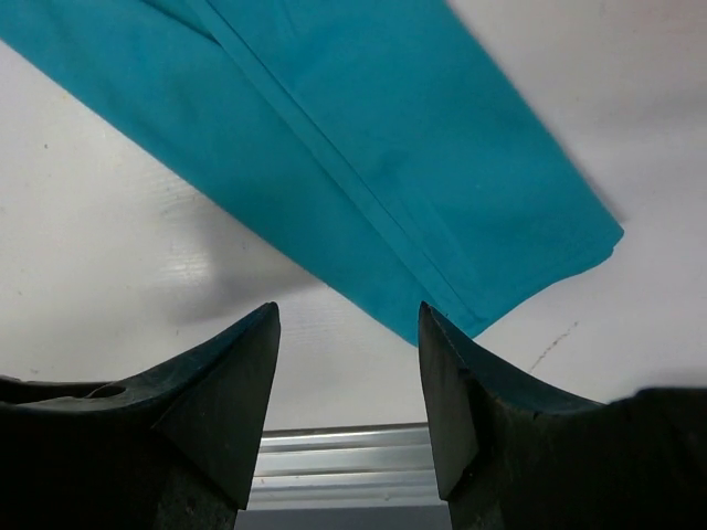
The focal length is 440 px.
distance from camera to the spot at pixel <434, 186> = 0.306 meters.
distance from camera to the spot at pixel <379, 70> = 0.286 meters.
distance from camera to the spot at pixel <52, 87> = 0.317 meters.
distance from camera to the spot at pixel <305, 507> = 0.427 meters.
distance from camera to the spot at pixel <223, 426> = 0.092 meters.
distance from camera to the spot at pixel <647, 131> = 0.280 meters.
